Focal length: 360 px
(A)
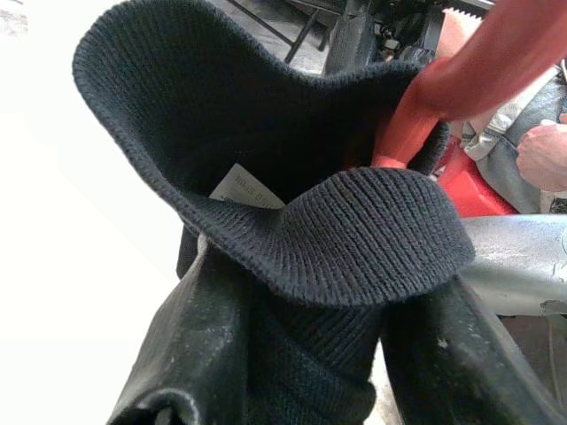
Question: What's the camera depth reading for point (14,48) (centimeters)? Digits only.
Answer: 90.9

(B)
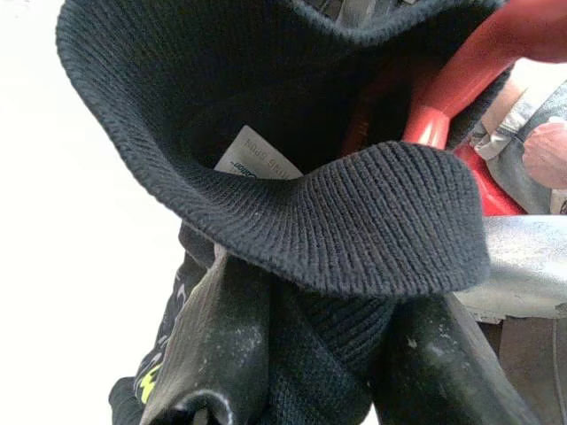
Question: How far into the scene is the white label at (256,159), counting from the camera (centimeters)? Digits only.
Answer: 10.0

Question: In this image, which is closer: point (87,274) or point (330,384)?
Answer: point (330,384)

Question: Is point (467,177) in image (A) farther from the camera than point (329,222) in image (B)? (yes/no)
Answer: yes

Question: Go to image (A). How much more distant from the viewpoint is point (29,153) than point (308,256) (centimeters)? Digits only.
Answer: 73.8

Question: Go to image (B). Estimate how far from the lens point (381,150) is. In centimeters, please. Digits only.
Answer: 6.0

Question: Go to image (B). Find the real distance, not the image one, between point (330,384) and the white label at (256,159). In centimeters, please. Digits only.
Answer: 6.1

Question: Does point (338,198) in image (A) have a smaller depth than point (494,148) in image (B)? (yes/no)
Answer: yes

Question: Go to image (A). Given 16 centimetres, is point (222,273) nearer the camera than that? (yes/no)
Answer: yes

